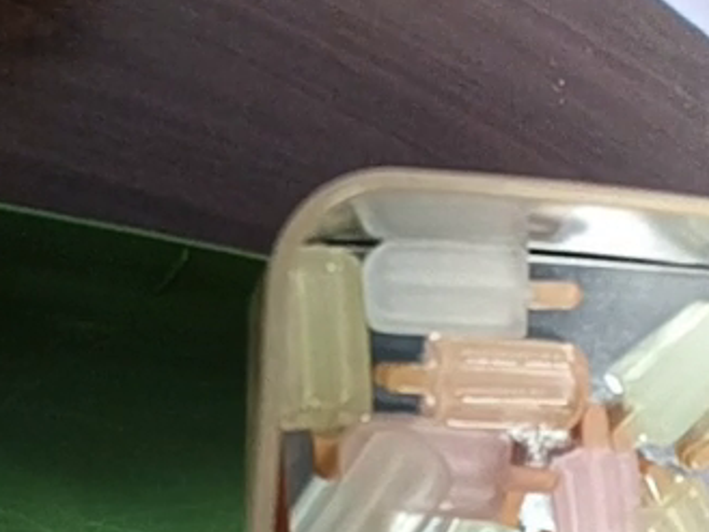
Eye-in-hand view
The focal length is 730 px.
farther from lens, the surface at (705, 378) or the surface at (169, 313): The surface at (169, 313)
the surface at (5, 166) or the surface at (485, 341) farther away: The surface at (5, 166)
the surface at (356, 253) depth value: 11.3cm
the surface at (376, 509) z-depth: 10.8cm
